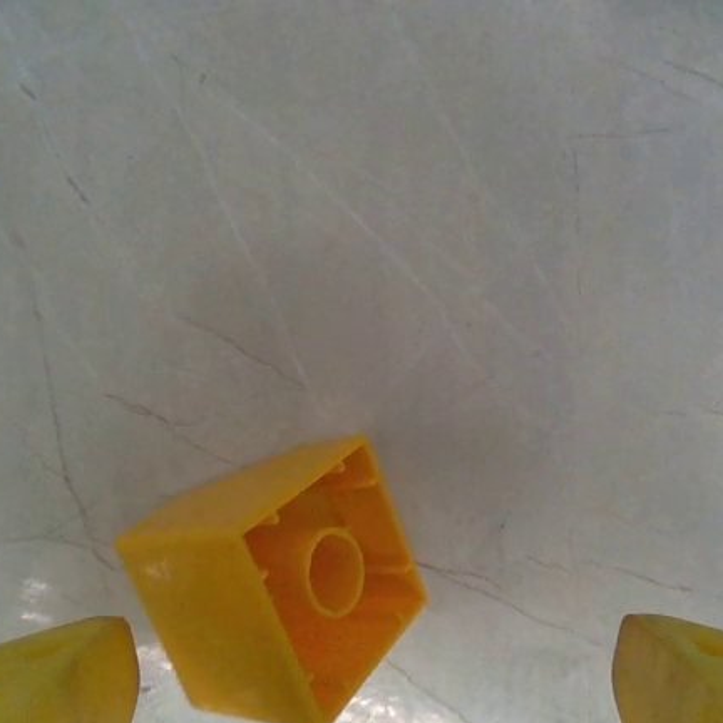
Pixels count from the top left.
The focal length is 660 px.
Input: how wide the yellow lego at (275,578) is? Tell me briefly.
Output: Roughly 0.040 metres.
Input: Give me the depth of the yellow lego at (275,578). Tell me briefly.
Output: Depth: 0.095 metres.
